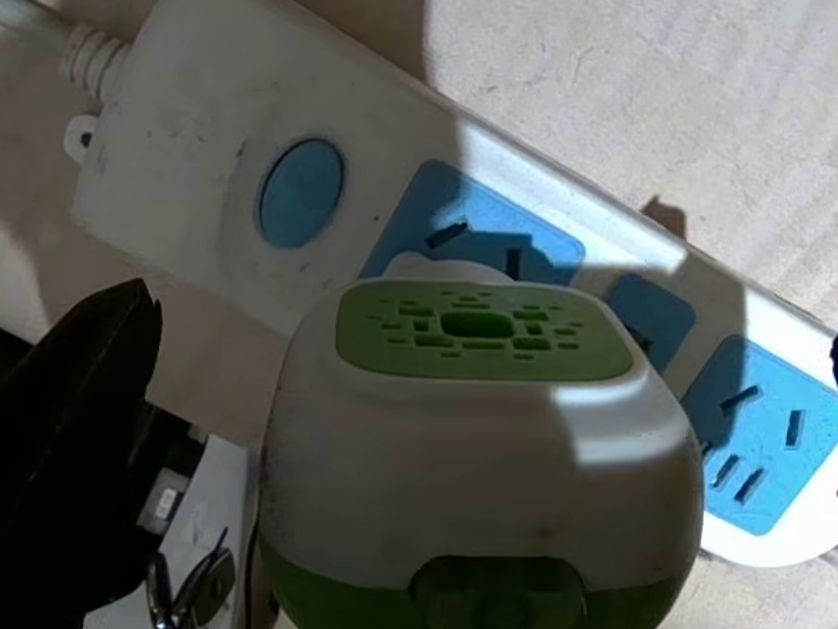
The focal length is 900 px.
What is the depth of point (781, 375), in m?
0.173
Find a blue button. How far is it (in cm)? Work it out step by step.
Pixel: (302, 194)
Opposite edges: (274, 244), (326, 139)
Size in the image = √((326 - 274)² + (244 - 139)²) = 117 px
True size ≈ 2.1 cm
Depth = focal length × true size / size in the image = 900 × 2.1 / 117 = 16.2 cm
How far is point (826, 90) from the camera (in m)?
0.189
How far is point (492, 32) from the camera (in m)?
0.182
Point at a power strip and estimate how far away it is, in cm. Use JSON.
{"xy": [184, 123], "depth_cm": 15.8}
